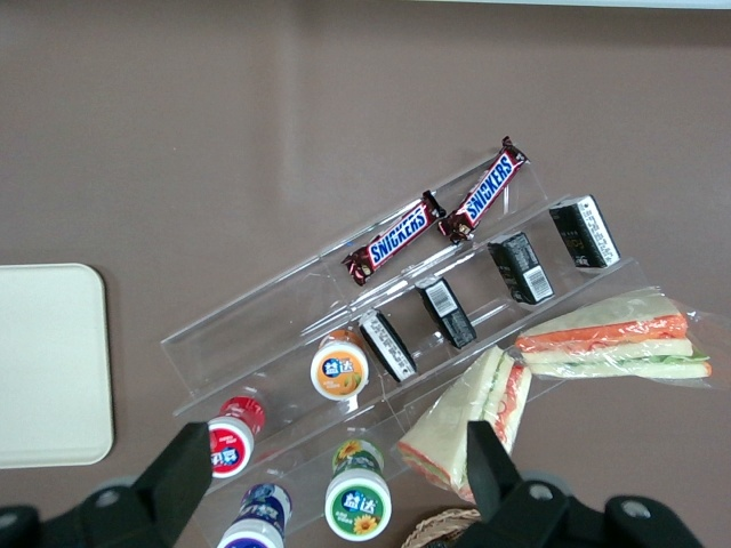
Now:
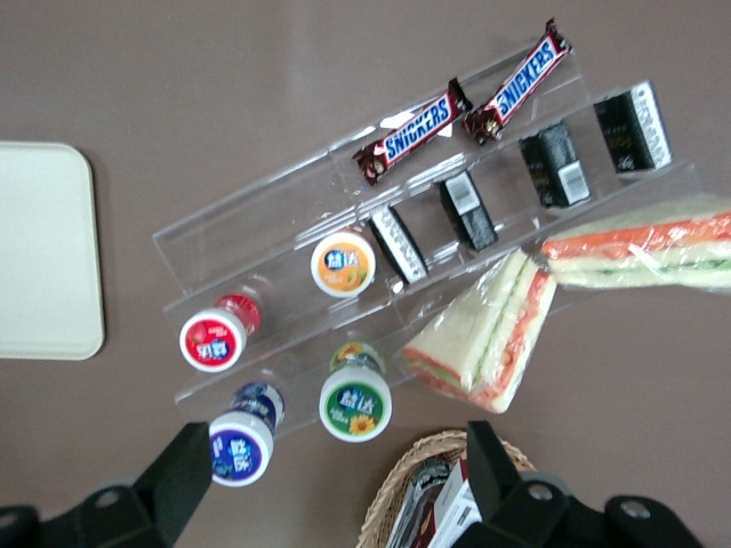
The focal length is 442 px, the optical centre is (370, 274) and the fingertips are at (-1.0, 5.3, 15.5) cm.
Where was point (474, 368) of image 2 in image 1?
[462, 466]
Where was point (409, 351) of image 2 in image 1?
[404, 445]
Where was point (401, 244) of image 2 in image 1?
[390, 347]
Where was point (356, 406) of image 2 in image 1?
[359, 507]
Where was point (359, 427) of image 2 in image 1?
[362, 526]
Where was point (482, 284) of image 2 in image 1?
[464, 382]
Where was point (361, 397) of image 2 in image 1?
[363, 498]
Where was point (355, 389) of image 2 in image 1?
[357, 492]
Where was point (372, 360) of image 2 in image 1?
[371, 457]
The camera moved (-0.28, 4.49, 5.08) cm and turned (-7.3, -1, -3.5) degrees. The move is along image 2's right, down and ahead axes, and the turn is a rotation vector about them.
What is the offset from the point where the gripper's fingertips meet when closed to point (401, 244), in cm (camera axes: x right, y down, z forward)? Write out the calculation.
In image 1: (390, 347)
Lens distortion: small
Corrected for the turn = (390, 347) rotated by (7.3, 1, 3.5) degrees = (395, 291)
Shift in y = 291 − 244 = 47 px
Pixels from centre = 291 − 274 = 17 px
Depth = (focal length × move down − pixels from centre × move ahead) ÷ shift = (442 × 4.49 − 17 × 5.08) ÷ 47 = (1984.58 − 86.36) ÷ 47 = 1898.22 ÷ 47 = 40.4 cm
Right of the camera = (x − centre x) × depth ÷ focal length = (401 − 370) × 40.4 ÷ 442 = 2.8 cm
Down from the camera = (y − centre y) × depth ÷ focal length = (244 − 274) × 40.4 ÷ 442 = -2.7 cm
Offset = (right, down, depth) − fingertips = (2.8, -2.7, 40.4) − (-1.0, 5.3, 15.5) = (3.8, -8.0, 24.9) cm
Is that point where the fingertips would close? no
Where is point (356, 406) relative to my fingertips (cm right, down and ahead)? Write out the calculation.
In image 1: (359, 507)
Lens distortion: small, but the parallax is too slight for a reliable depth
Depth by eye ≈ 33.1 cm
Right of the camera = (x − centre x) × depth ÷ focal length = (356 − 370) × 33.1 ÷ 442 = -1.0 cm
Down from the camera = (y − centre y) × depth ÷ focal length = (406 − 274) × 33.1 ÷ 442 = 9.9 cm
Offset = (right, down, depth) − fingertips = (-1.0, 9.9, 33.1) − (-1.0, 5.3, 15.5) = (0.0, 4.6, 17.6) cm
Is that point where the fingertips would close? no
